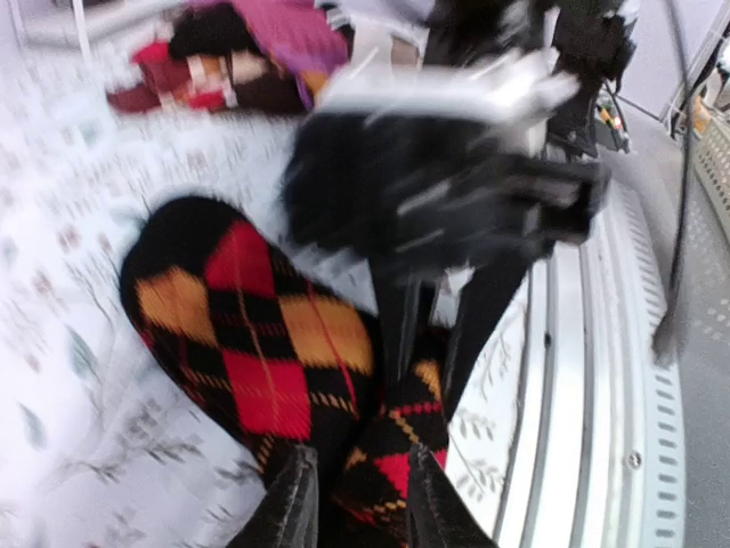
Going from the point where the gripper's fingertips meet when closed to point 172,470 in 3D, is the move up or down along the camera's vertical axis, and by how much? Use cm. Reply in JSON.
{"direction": "down", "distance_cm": 3.3}

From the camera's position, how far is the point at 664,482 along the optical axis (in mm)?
152

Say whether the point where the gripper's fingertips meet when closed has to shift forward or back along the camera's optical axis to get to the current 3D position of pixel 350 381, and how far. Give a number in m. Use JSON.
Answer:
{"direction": "forward", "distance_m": 0.059}

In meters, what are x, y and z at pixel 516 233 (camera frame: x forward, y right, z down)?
(0.114, 0.048, -0.011)

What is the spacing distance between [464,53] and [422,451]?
0.452 feet

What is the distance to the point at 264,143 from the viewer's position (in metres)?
0.277

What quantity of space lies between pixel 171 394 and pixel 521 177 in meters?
0.167

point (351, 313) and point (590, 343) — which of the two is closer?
point (351, 313)

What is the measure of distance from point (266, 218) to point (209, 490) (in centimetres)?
15.4

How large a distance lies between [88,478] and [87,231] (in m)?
0.149

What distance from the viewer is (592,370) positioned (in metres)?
0.196

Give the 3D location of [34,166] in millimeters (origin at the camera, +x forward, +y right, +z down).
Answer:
(231, -265, -83)

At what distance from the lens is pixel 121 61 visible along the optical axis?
0.354 metres

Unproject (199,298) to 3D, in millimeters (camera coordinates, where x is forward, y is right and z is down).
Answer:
(174, -77, 14)

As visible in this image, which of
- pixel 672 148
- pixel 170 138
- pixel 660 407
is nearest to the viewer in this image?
pixel 660 407

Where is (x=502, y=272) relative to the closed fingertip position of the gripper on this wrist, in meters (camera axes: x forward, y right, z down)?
(0.024, 0.044, -0.051)

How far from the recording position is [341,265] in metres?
0.215

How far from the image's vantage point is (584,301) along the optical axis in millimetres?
228

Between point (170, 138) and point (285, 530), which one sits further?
point (170, 138)

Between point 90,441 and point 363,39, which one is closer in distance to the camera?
point 90,441

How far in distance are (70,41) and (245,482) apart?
54.3cm

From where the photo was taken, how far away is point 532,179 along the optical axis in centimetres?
11.5

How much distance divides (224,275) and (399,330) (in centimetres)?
9.7

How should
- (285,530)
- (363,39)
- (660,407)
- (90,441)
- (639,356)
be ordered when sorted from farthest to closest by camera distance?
(363,39)
(639,356)
(660,407)
(90,441)
(285,530)

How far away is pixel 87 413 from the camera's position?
14.1 centimetres

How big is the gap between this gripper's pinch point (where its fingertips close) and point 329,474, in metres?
0.044

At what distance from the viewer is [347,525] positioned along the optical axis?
11.6cm
